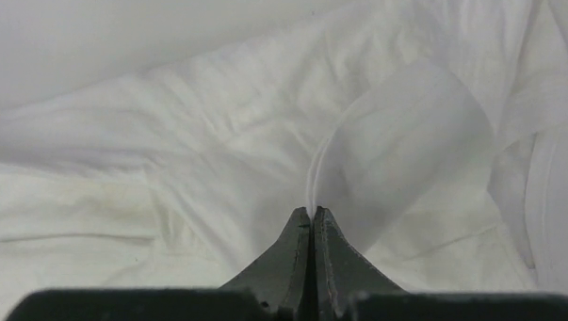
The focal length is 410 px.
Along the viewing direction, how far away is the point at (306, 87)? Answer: Approximately 10.0 in
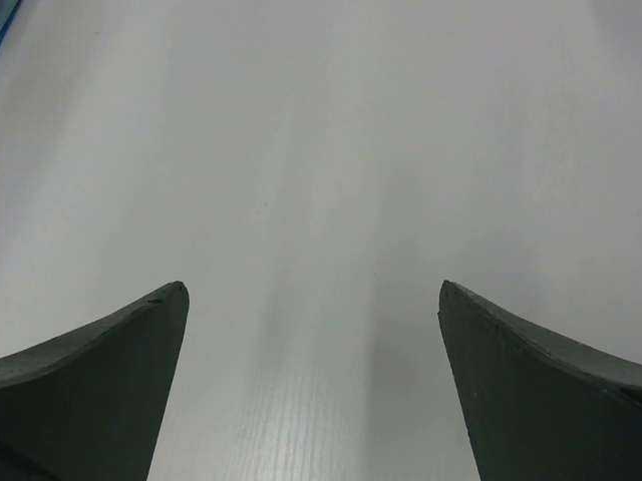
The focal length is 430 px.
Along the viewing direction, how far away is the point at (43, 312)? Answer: Approximately 12.3 in
